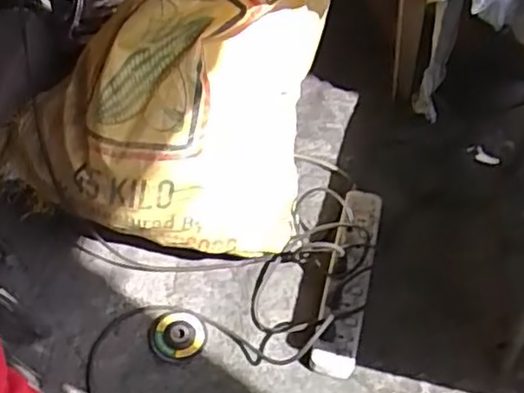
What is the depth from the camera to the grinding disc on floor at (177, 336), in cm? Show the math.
Opposite edges: (147, 336), (207, 336)
Physical size across the view ≈ 9.2 cm
Size in the image = 207 - 147 = 60 px
Focal length ≈ 670 px
Depth = focal length * physical size / size in the image = 670 * 9.2 / 60 = 102.7 cm
